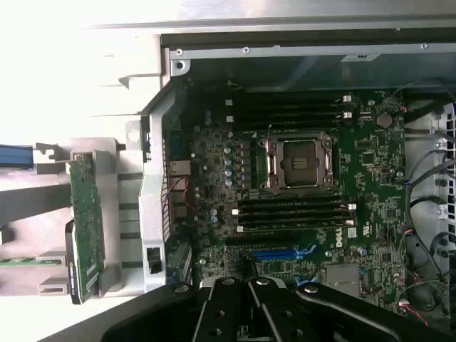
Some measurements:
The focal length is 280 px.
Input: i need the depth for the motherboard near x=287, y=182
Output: Around 36.0 cm
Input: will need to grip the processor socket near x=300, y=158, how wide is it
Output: Around 8.3 cm
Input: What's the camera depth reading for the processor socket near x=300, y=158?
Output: Around 36.0 cm
